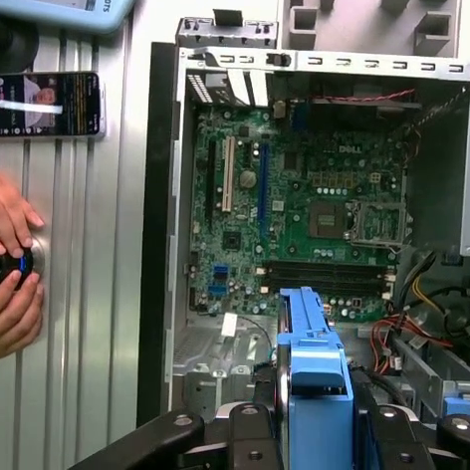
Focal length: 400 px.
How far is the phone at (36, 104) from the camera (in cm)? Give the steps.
Physical span ≈ 7.6 cm
Endpoints: (36, 72), (37, 136)
Span in the image = √((37 − 36)² + (136 − 72)²) = 64 px
Depth = focal length × physical span ÷ span in the image = 400 × 7.6 ÷ 64 = 47.5 cm
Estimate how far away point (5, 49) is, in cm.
46.8
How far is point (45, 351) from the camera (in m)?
0.493
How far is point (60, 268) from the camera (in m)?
0.490
